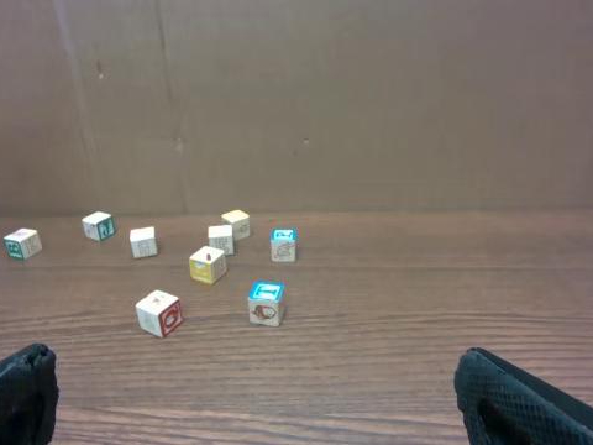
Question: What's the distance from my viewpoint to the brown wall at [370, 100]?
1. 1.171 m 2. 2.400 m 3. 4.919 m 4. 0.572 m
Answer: 4. 0.572 m

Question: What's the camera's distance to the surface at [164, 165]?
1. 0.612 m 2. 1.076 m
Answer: 1. 0.612 m

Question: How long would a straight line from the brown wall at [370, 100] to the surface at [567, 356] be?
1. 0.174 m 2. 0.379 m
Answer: 2. 0.379 m

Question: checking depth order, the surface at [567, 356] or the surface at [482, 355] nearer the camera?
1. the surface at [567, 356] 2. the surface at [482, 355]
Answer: 2. the surface at [482, 355]

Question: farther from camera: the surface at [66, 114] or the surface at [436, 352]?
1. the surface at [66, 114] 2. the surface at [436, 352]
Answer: 1. the surface at [66, 114]

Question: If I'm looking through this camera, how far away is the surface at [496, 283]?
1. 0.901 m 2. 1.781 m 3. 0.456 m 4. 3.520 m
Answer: 3. 0.456 m

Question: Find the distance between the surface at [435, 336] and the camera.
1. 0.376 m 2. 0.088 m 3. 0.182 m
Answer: 1. 0.376 m

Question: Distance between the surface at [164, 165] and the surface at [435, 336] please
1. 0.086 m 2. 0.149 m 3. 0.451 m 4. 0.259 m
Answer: 3. 0.451 m

